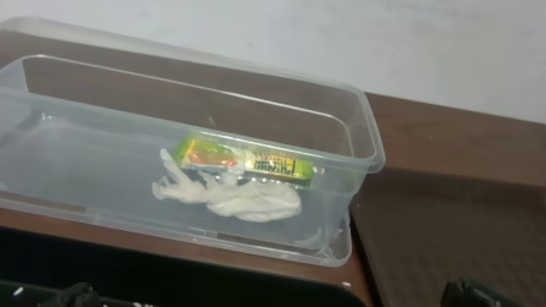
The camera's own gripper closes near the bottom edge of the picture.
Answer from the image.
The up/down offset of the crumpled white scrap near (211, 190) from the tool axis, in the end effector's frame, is 0.075 meters down.
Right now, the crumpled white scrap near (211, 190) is 0.201 meters from the gripper tips.
